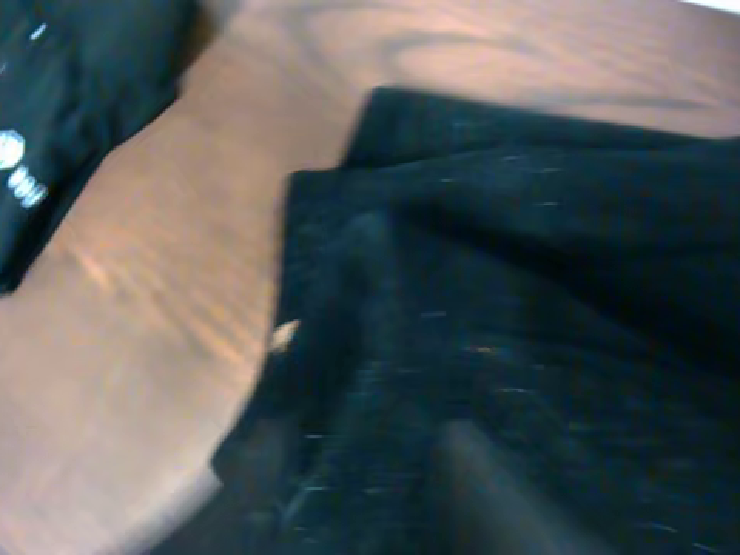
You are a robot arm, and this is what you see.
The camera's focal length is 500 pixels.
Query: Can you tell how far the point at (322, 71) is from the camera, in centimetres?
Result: about 36.1 cm
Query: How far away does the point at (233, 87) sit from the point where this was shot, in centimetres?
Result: about 37.8 cm
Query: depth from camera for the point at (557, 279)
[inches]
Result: about 10.9 in
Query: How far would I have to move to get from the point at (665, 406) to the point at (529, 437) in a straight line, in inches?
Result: about 2.7 in
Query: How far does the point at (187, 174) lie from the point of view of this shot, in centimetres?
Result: about 37.1 cm
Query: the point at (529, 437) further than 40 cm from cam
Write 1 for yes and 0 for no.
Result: 0
